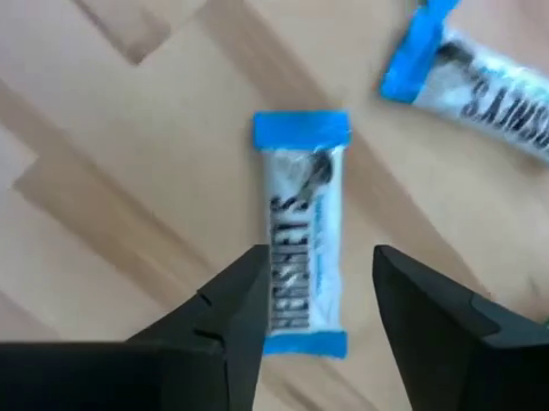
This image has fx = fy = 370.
Comparing how far pixel (135, 376) and the blue-and-white packet located at (301, 233) are from the camera, the nearer is pixel (135, 376).
Of pixel (249, 370) and pixel (49, 70), the one with the larger depth is pixel (49, 70).
In this image, the depth of pixel (461, 225) is roughly fifteen centimetres.
The scene depth at pixel (106, 127) is thirteen centimetres.
